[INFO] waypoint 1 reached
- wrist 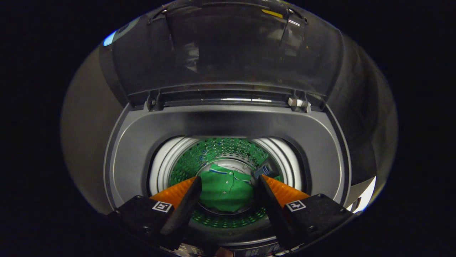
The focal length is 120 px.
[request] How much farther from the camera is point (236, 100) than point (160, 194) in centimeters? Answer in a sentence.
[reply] With point (160, 194) set to zero depth, point (236, 100) sits at 9.6 cm.
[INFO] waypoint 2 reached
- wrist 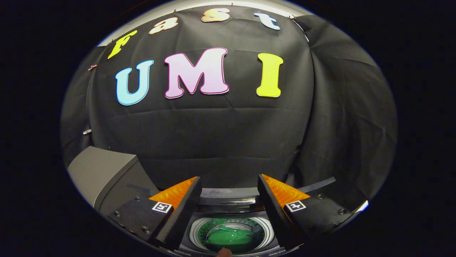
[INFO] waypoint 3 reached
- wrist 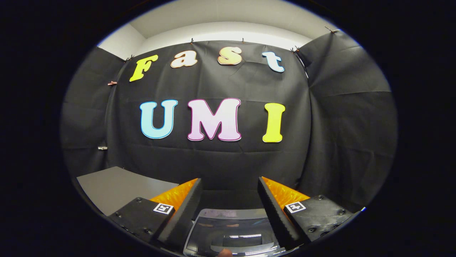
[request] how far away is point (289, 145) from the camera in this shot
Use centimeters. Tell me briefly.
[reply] The range from the camera to point (289, 145) is 75.9 cm.
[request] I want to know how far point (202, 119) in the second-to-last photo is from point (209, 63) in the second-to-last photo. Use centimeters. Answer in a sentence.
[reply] The distance of point (202, 119) in the second-to-last photo from point (209, 63) in the second-to-last photo is about 35.2 cm.
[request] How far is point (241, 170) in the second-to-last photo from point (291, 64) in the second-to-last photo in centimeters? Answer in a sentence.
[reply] The estimated distance from point (291, 64) in the second-to-last photo to point (241, 170) in the second-to-last photo is 85.8 cm.
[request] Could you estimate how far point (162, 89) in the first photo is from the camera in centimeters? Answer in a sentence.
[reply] The image puts point (162, 89) in the first photo at a depth of 16.6 cm.
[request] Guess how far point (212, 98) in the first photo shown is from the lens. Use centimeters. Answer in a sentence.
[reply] Point (212, 98) in the first photo shown appears at a camera distance of 18.7 cm.
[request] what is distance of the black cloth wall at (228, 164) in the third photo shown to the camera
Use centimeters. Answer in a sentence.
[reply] Seen from the camera, the black cloth wall at (228, 164) in the third photo shown lies at a depth of 74.4 cm.
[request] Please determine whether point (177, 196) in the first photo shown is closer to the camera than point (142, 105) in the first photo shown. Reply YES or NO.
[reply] YES.
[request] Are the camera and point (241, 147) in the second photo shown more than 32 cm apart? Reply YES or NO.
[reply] YES.
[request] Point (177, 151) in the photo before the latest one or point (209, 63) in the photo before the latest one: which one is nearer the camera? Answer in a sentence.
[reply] Between point (177, 151) in the photo before the latest one and point (209, 63) in the photo before the latest one, the one closer to the camera is point (209, 63) in the photo before the latest one.
